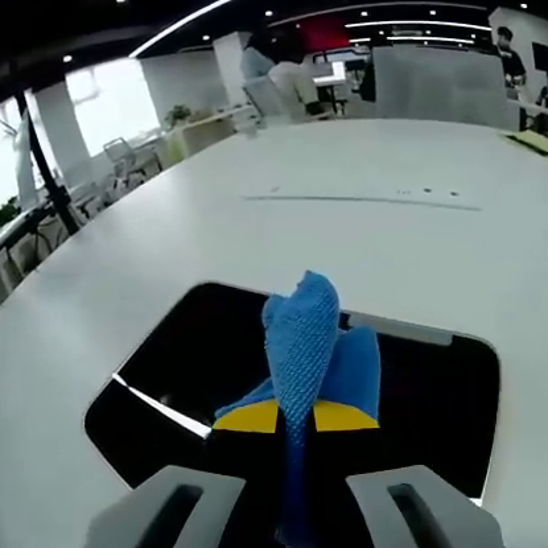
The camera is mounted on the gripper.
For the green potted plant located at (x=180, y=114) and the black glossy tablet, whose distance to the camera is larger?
green potted plant

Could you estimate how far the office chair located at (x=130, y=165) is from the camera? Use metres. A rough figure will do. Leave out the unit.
3.26

